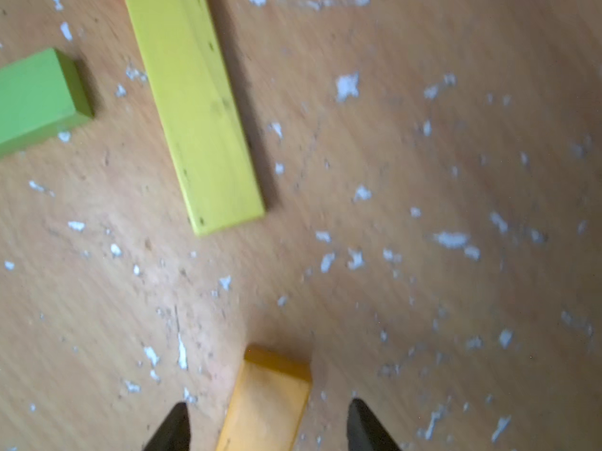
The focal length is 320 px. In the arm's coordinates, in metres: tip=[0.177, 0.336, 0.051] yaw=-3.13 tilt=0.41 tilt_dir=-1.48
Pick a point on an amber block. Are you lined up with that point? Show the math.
Amber block: pixel (258, 434)
Where the gripper would land: (262, 372)
Gap right in the picture ~ -0.001 m
Gap up in the picture ~ -0.023 m
Picture right, in the arm's axes = (cos(yaw), sin(yaw)) = (cos(-3.13), sin(-3.13)) = (-1.000, -0.012)
Picture up, in the arm's axes = (-sin(yaw), cos(yaw)) = (0.012, -1.000)
Move = gap right * picture right + gap up * picture up = -0.001 * (-1.000, -0.012) + (-0.023) * (0.012, -1.000) = (0.001, 0.023) m
Goal = tip + move = (0.177, 0.336) + (0.001, 0.023) = (0.178, 0.359) m
Distance to move = sqrt(0.001**2 + 0.023**2) = 0.023 m
Lined up (within 0.02 m)? 0.023 >= 0.02, so no
